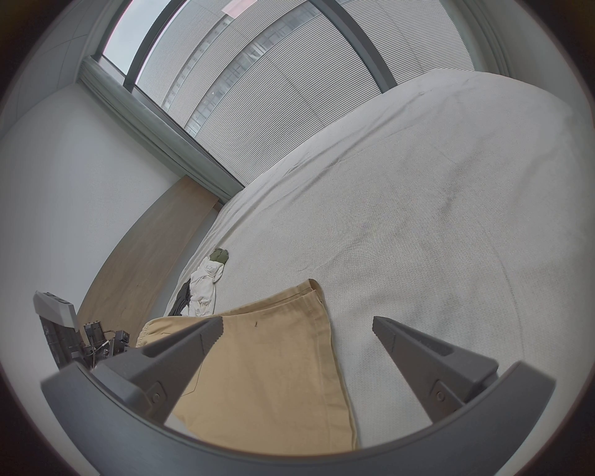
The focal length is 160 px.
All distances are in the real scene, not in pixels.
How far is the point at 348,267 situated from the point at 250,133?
4.170 feet

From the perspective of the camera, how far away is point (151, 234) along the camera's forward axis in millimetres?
854

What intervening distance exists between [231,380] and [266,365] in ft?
0.291

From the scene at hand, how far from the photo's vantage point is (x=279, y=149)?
3.712 feet

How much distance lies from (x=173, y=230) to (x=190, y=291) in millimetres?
762

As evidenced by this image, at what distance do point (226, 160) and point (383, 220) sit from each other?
1415mm

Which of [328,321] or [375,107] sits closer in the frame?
[328,321]

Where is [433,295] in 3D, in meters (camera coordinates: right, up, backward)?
(0.129, -0.053, -0.118)

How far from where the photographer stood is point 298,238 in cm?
32.6

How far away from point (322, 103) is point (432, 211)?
1.119 metres

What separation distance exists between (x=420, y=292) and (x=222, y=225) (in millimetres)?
977

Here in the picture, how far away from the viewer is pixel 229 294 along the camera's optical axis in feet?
1.274

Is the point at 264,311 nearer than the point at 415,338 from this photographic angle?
No

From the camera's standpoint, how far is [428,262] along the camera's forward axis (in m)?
0.139

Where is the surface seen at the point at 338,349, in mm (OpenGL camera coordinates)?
(45, -120, -150)

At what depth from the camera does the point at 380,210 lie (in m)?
0.226

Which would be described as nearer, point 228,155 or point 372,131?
point 372,131

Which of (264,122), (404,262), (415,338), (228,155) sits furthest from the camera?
(228,155)

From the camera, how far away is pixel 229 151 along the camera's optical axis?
1178 millimetres

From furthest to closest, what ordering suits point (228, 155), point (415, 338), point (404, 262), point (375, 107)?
point (228, 155)
point (375, 107)
point (404, 262)
point (415, 338)

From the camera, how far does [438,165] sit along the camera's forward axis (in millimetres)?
190

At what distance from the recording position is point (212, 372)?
0.769ft

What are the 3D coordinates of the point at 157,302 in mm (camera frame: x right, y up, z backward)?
(-841, -384, -741)
